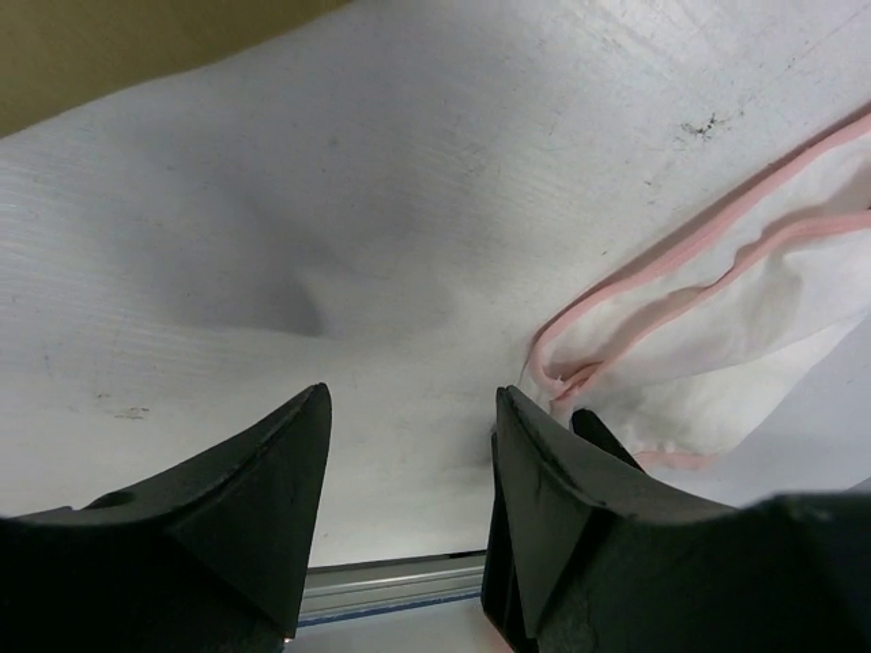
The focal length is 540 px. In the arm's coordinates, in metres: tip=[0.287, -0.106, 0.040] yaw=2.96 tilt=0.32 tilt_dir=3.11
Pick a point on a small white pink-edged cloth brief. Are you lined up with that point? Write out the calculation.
Small white pink-edged cloth brief: pixel (685, 350)
Spot straight below the gripper: (388, 320)
Offset right in the picture ≈ 0.136 m
Offset up in the picture ≈ -0.065 m
Picture right, in the arm's axes = (cos(yaw), sin(yaw)) = (cos(2.96), sin(2.96)) = (-0.984, 0.181)
Picture up, in the arm's axes = (-sin(yaw), cos(yaw)) = (-0.181, -0.984)
Move = offset right * picture right + offset up * picture up = 0.136 * (-0.984, 0.181) + (-0.065) * (-0.181, -0.984) = (-0.122, 0.089) m
Goal = tip + move = (0.287, -0.106) + (-0.122, 0.089) = (0.165, -0.017) m
Length of the move = sqrt((-0.122)^2 + 0.089^2) = 0.151 m
Lined up (within 0.02 m)? 0.151 >= 0.02, so no
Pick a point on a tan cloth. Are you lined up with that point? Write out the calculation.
Tan cloth: pixel (68, 51)
Spot straight below the gripper: (388, 320)
Offset right in the picture ≈ -0.052 m
Offset up in the picture ≈ 0.088 m
Picture right, in the arm's axes = (cos(yaw), sin(yaw)) = (cos(2.96), sin(2.96)) = (-0.984, 0.181)
Picture up, in the arm's axes = (-sin(yaw), cos(yaw)) = (-0.181, -0.984)
Move = offset right * picture right + offset up * picture up = -0.052 * (-0.984, 0.181) + 0.088 * (-0.181, -0.984) = (0.035, -0.096) m
Goal = tip + move = (0.287, -0.106) + (0.035, -0.096) = (0.322, -0.202) m
Length of the move = sqrt(0.035^2 + (-0.096)^2) = 0.102 m
Lined up (within 0.02 m)? 0.102 >= 0.02, so no
